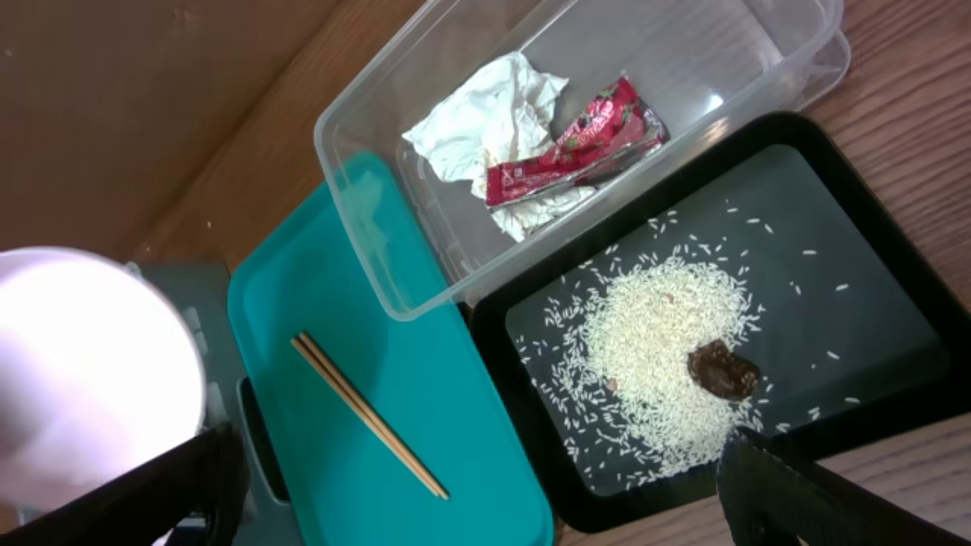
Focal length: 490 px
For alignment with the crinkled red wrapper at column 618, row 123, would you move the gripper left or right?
Confirmed: right.
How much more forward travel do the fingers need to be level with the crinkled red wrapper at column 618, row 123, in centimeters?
29.2cm or so.
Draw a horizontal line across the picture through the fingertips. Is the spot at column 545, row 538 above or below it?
The spot at column 545, row 538 appears below the fingertips in the picture.
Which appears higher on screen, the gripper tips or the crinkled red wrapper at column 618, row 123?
In the photo, the crinkled red wrapper at column 618, row 123 appears higher than the gripper tips.
